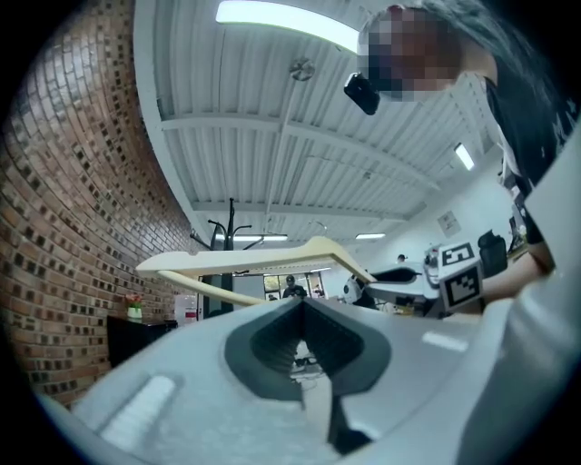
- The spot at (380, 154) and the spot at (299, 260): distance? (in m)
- 2.14 metres
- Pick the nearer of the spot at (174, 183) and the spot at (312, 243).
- the spot at (312, 243)
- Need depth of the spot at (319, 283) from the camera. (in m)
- 5.03 metres
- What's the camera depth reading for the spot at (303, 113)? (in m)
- 1.20 metres
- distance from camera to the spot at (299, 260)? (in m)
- 0.17 metres
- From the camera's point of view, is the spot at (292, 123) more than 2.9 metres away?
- no
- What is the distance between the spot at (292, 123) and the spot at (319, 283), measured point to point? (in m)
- 5.05 metres
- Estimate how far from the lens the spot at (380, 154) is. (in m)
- 1.59 metres
